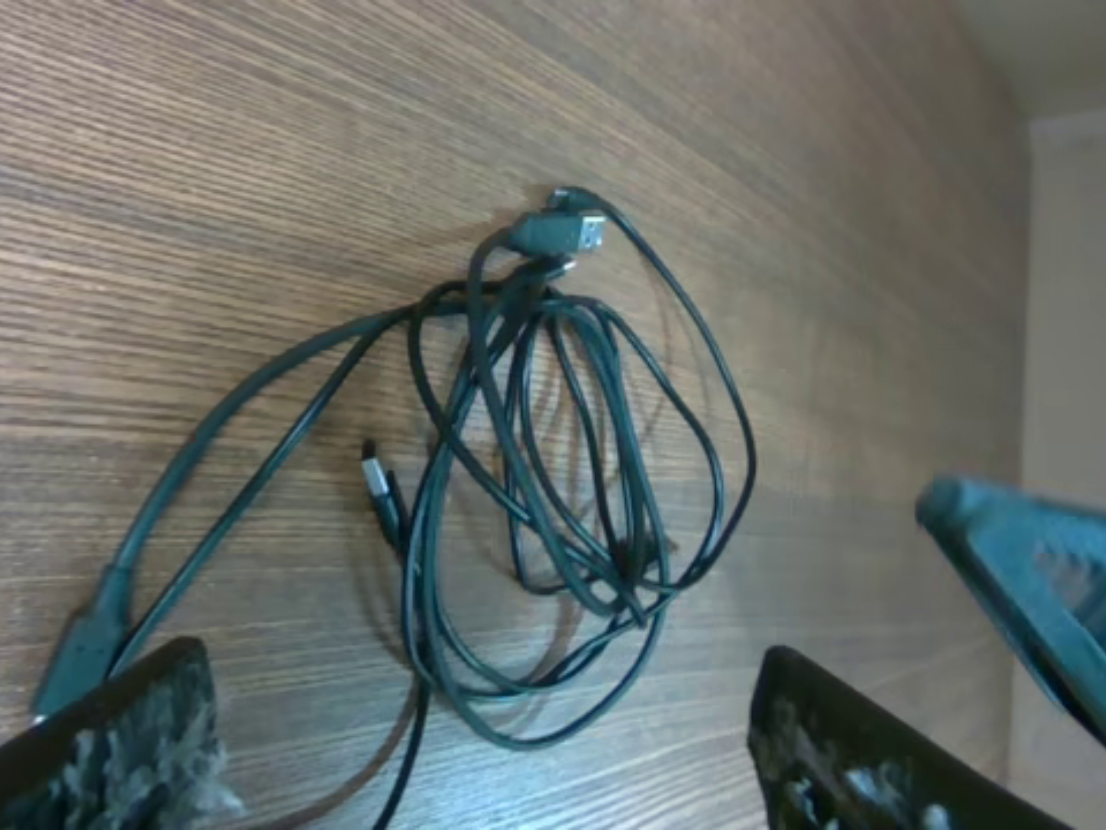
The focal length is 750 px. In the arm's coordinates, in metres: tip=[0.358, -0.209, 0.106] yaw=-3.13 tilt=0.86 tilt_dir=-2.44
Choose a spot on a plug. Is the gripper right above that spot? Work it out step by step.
Plug: at (93, 635)
Spot straight below the gripper: (164, 568)
Offset right in the picture ≈ -0.016 m
Offset up in the picture ≈ -0.014 m
Picture right, in the arm's axes = (cos(yaw), sin(yaw)) = (cos(-3.13), sin(-3.13)) = (-1.000, -0.012)
Picture up, in the arm's axes = (-sin(yaw), cos(yaw)) = (0.012, -1.000)
Move = offset right * picture right + offset up * picture up = -0.016 * (-1.000, -0.012) + (-0.014) * (0.012, -1.000) = (0.016, 0.014) m
Target = tip + move = (0.358, -0.209) + (0.016, 0.014) = (0.374, -0.195) m
Length of the move = sqrt(0.016^2 + 0.014^2) = 0.021 m
Lined up (within 0.02 m)? 0.021 >= 0.02, so no
